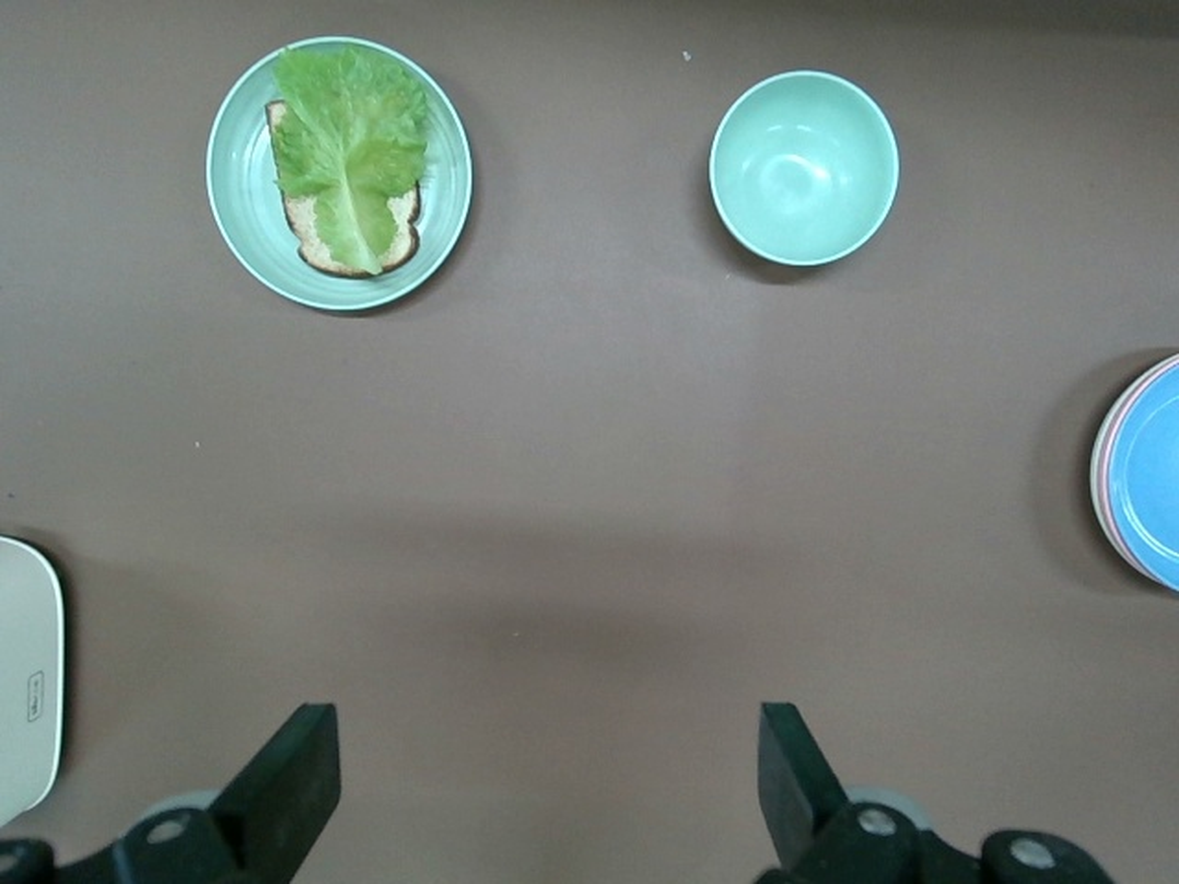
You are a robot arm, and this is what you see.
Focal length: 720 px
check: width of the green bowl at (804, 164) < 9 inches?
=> Yes
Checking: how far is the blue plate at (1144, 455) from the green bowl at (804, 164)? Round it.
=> 14 inches
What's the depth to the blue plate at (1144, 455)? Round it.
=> 22 inches
